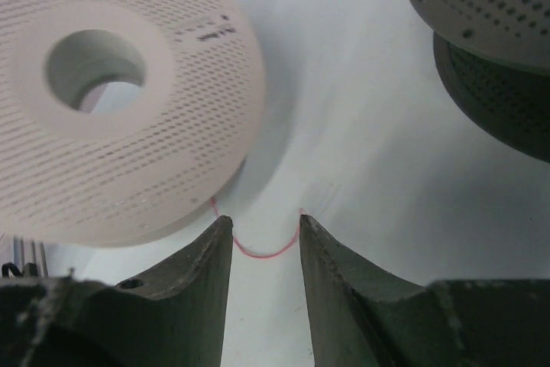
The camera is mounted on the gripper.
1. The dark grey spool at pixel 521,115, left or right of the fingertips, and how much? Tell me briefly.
For the dark grey spool at pixel 521,115: 11.6 cm right.
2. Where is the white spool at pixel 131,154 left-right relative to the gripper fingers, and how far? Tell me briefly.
7.3 cm left, roughly.
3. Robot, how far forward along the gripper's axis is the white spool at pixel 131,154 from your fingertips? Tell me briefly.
Around 4.5 cm forward.
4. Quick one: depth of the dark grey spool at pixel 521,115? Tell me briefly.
That's 14.8 cm.
